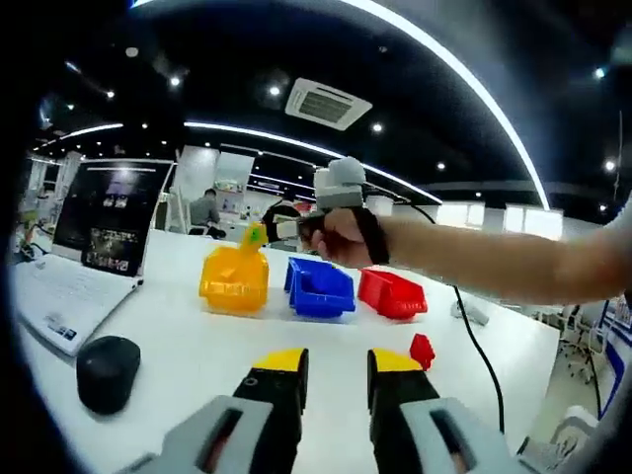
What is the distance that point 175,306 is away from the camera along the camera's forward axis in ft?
0.850

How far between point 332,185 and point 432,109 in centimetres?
250.5

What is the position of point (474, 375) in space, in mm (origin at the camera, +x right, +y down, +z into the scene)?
(217, 185, 219)

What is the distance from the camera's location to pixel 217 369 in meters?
0.171

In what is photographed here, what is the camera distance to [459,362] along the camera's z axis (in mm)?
260

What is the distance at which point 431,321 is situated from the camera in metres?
0.449

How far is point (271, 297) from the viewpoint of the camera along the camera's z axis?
0.417 meters

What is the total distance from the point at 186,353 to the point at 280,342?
129 millimetres

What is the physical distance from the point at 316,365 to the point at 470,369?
0.242 m

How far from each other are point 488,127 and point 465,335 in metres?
2.644

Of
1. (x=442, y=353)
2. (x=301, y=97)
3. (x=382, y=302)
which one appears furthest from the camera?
(x=301, y=97)

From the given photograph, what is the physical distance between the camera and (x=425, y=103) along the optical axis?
1.756 m

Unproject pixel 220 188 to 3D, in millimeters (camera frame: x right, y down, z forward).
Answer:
(-2045, -1211, 3417)

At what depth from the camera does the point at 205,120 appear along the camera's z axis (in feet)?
8.992

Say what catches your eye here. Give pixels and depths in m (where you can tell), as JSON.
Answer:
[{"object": "yellow bin", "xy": [235, 281], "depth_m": 0.323}, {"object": "blue bin", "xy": [320, 291]}, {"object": "red block", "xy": [422, 350], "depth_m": 0.264}, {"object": "white counter", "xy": [179, 346], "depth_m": 0.180}]

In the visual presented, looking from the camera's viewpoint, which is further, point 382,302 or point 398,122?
point 398,122

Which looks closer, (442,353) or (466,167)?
(442,353)

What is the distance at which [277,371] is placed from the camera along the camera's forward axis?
0.255ft
